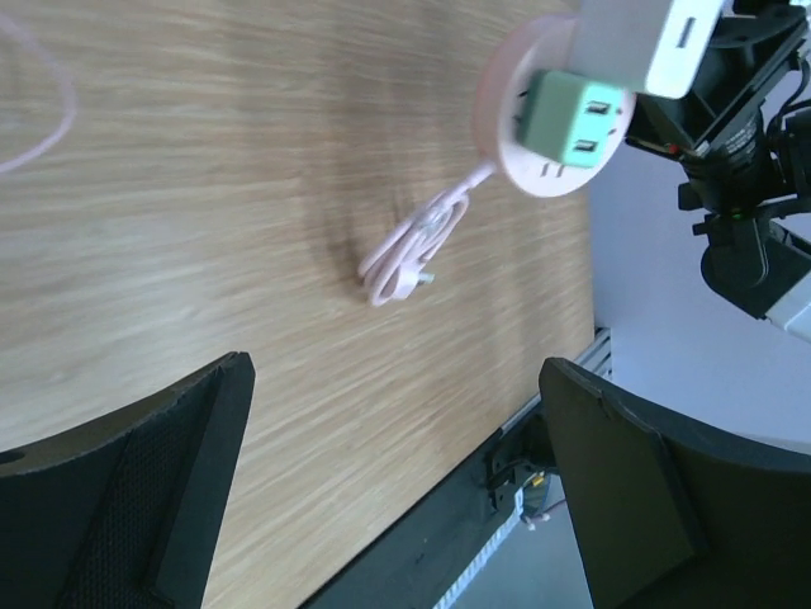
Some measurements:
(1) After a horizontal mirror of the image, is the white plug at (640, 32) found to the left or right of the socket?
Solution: Left
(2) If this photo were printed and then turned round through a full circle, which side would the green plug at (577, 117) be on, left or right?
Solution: Right
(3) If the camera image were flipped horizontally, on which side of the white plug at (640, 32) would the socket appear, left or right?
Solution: Right
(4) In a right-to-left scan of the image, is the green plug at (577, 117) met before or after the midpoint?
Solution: Before
